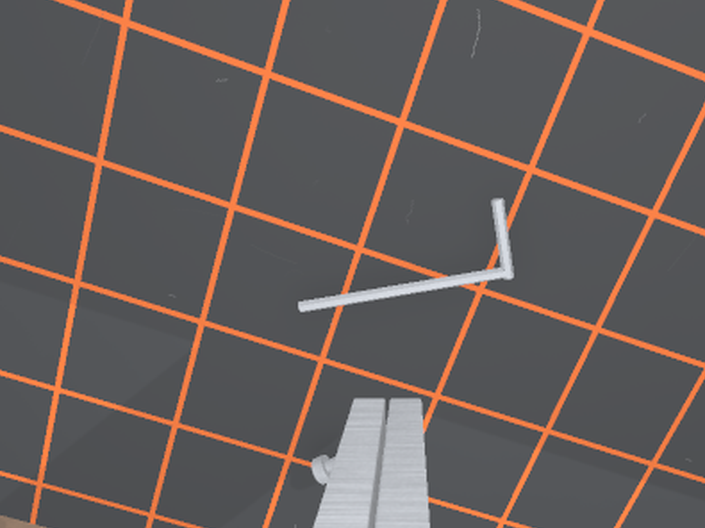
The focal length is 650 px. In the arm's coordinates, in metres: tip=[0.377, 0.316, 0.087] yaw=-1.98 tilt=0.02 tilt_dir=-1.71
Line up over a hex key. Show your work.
Hex key: pixel (434, 282)
Going straight down, the gripper lands at: (400, 278)
Gap right in the image ≈ 0.013 m
Gap up in the image ≈ 0.000 m
Image right, in the arm's axes = (cos(yaw), sin(yaw)) = (cos(-1.98), sin(-1.98)) = (-0.398, -0.917)
Image up, in the arm's axes = (-sin(yaw), cos(yaw)) = (0.917, -0.398)
Move = gap right * image right + gap up * image up = 0.013 * (-0.398, -0.917) + 0.000 * (0.917, -0.398) = (-0.005, -0.012) m
Goal = tip + move = (0.377, 0.316) + (-0.005, -0.012) = (0.372, 0.304) m
Length of the move = sqrt((-0.005)^2 + (-0.012)^2) = 0.013 m
Lined up before the move (within 0.02 m)? 0.013 < 0.02, so yes
